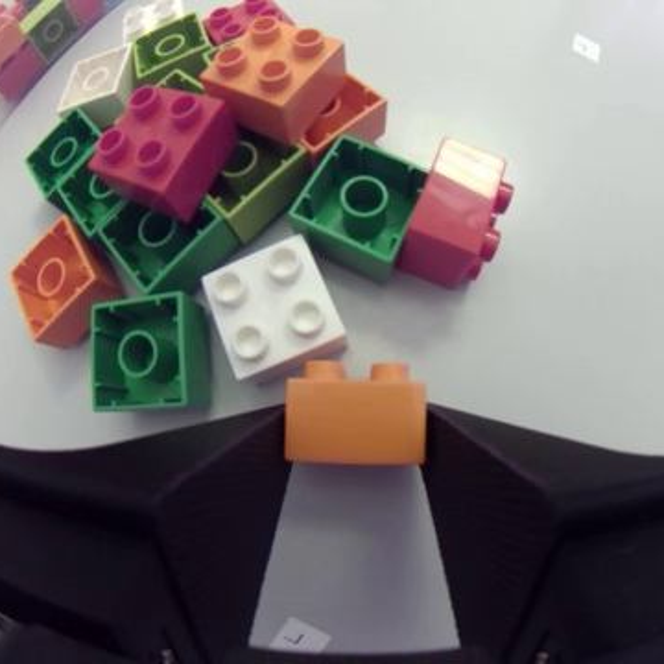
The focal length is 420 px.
(1) If you measured straight from the white brick at (273, 314) to the green brick at (148, 351) with a ruler, what would you get?
Solution: 1.7 in
(2) I'd like the real length of the single orange Duplo brick at (356, 410), please.
Solution: 1.2 in
